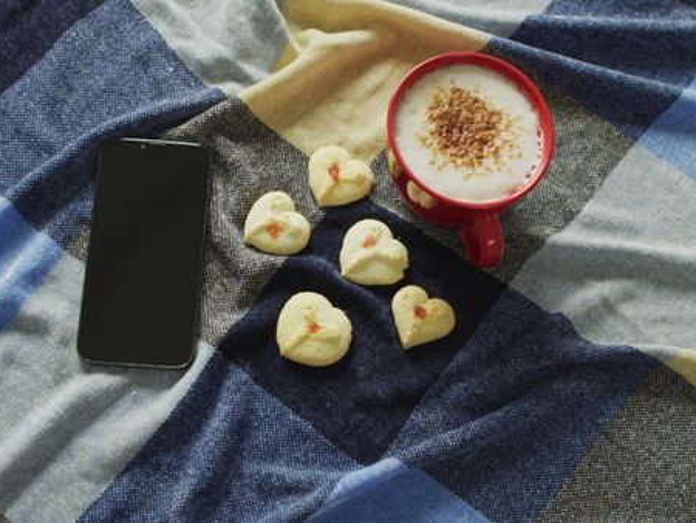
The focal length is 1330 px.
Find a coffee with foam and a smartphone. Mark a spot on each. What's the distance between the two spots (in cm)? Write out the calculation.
Coffee with foam: pixel (469, 133), depth ~ 82.4 cm
Smartphone: pixel (146, 254), depth ~ 87.9 cm
Difference in the image plane ~ 22.1 cm
Depth difference = 87.9 - 82.4 = 5.5 cm
Distance = sqrt(difference in the image plane**2 + depth difference**2) = sqrt(22.1**2 + 5.5**2) = 22.8 cm
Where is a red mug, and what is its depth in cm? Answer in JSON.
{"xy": [460, 209], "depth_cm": 82.8}
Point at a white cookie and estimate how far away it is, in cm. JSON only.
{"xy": [313, 330], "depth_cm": 85.2}
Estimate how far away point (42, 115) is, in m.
0.908
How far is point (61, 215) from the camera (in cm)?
89.3
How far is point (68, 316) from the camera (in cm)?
87.5
